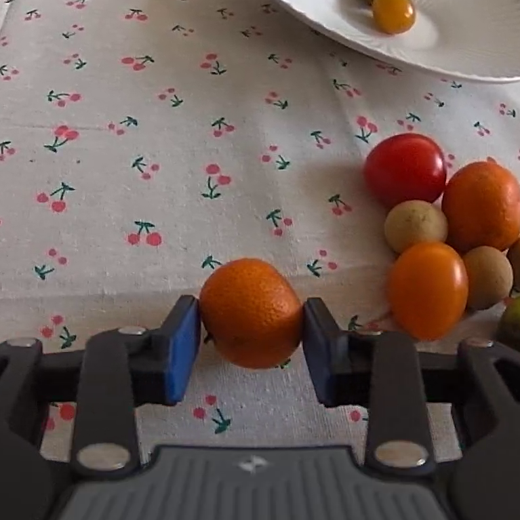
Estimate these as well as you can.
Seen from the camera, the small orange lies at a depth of 13.8 centimeters.
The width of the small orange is 2.8 centimeters.
